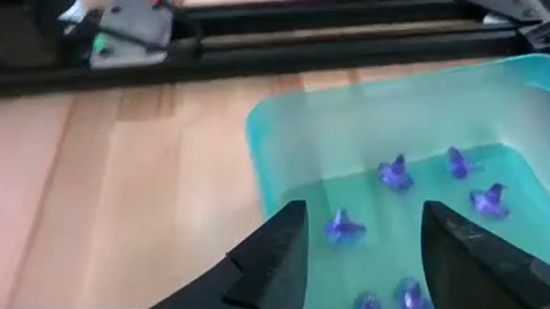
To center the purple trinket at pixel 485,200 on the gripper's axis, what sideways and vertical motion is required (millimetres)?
right 80 / down 59
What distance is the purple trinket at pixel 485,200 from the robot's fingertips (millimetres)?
165
